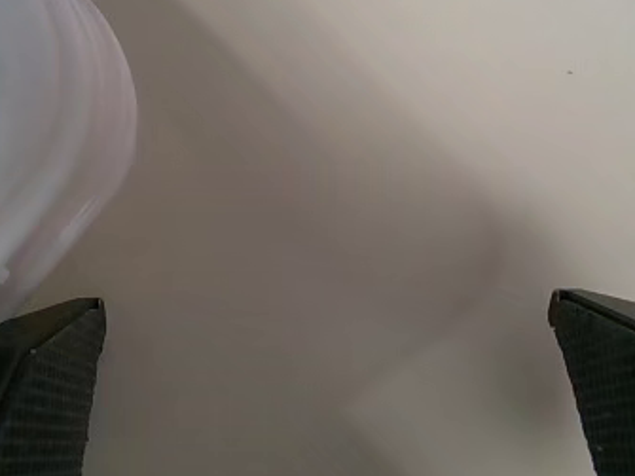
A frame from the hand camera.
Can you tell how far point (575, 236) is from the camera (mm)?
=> 111 mm.
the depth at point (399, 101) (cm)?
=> 11 cm.
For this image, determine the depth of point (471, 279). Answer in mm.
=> 109 mm.
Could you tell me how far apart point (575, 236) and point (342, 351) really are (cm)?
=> 4 cm.
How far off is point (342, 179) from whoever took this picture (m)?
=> 0.11 m.
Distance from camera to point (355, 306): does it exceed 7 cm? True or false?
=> True.
